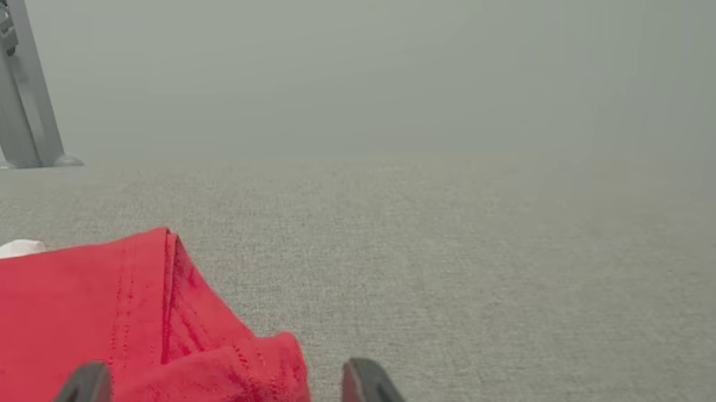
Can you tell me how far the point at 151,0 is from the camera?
1.887 ft

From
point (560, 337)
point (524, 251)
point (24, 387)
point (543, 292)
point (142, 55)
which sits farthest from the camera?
point (142, 55)

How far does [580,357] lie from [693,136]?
22.39 inches

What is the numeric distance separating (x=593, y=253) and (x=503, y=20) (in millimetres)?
400

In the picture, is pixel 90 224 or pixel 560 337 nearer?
pixel 560 337

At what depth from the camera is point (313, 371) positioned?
19.1 cm

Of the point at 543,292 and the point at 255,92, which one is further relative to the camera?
the point at 255,92

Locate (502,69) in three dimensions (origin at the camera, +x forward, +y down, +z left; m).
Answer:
(0.650, -0.124, -0.135)

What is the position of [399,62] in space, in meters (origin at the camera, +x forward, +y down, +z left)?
(0.633, -0.134, -0.035)

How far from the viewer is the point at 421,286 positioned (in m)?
0.241

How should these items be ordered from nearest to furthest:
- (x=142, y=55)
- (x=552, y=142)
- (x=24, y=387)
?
(x=24, y=387)
(x=142, y=55)
(x=552, y=142)

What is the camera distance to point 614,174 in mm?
353

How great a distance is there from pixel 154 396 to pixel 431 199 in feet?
0.668

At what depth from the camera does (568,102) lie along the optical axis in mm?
673

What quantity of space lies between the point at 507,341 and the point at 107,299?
145 millimetres

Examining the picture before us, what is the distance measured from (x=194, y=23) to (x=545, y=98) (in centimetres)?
36.1

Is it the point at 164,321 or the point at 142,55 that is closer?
the point at 164,321

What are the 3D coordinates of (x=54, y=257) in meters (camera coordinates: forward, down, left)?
(0.214, 0.020, 0.122)

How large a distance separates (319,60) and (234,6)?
3.87 inches

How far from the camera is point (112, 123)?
623 mm

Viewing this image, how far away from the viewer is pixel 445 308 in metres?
0.230

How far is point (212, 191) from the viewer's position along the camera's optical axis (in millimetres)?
310

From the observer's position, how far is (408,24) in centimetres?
61.8
